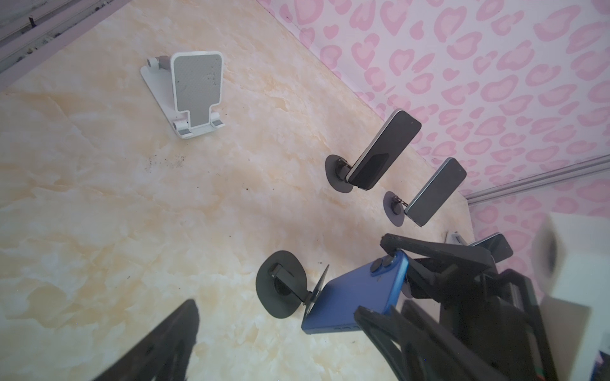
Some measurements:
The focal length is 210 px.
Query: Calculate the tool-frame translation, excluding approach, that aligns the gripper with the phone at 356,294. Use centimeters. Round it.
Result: 6 cm to the right, then 8 cm down
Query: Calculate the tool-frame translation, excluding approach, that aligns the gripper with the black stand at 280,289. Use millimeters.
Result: 21 mm to the left, then 174 mm down
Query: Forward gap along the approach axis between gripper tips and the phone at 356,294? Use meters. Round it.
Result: ~0.08 m
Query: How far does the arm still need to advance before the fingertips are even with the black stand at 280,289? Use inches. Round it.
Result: ~6 in
